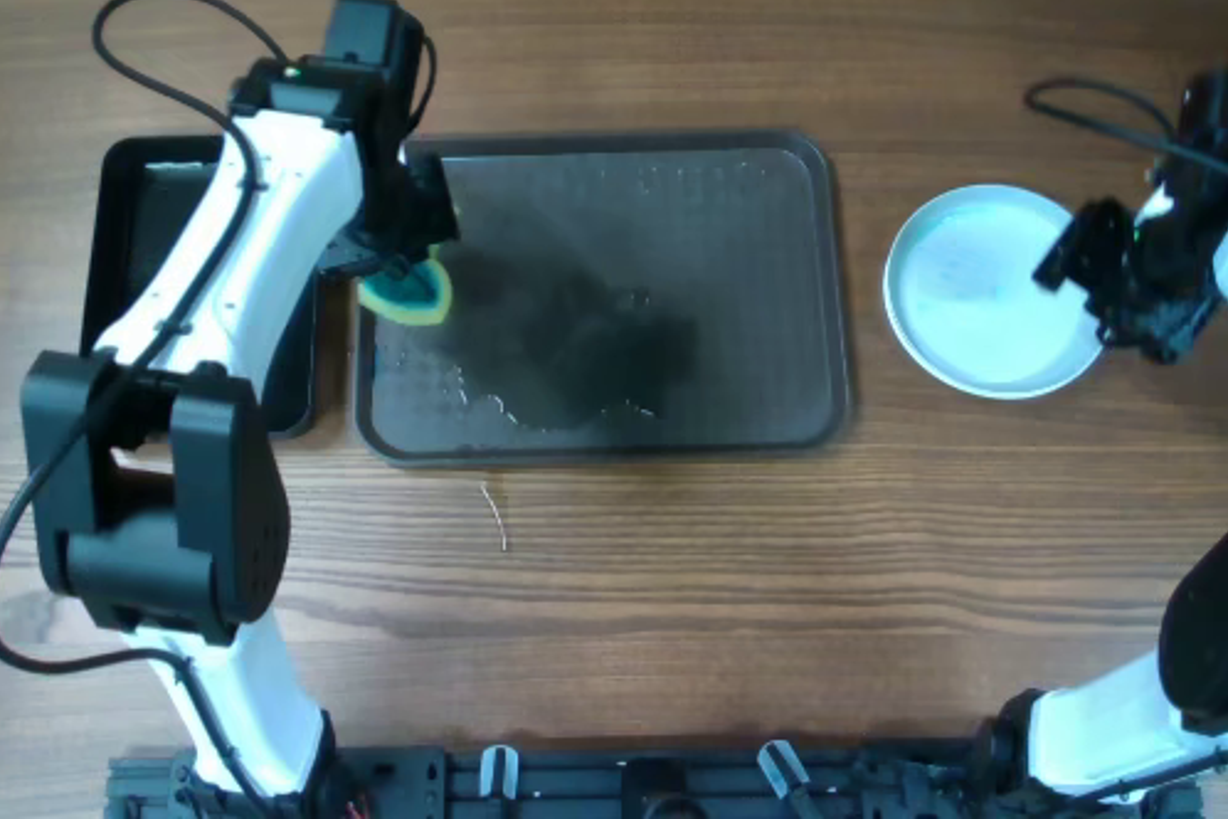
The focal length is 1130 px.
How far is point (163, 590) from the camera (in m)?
0.490
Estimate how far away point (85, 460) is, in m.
0.468
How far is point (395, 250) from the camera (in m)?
0.778
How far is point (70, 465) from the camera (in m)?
0.469
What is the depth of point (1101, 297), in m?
0.744
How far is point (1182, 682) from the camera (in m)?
0.485
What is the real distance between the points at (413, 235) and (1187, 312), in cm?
52.2
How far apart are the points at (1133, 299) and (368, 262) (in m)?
0.507
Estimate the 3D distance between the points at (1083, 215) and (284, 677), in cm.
59.9
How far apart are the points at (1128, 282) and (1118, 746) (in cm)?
29.2
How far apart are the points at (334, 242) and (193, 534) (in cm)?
34.2
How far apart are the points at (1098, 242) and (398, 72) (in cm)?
47.0
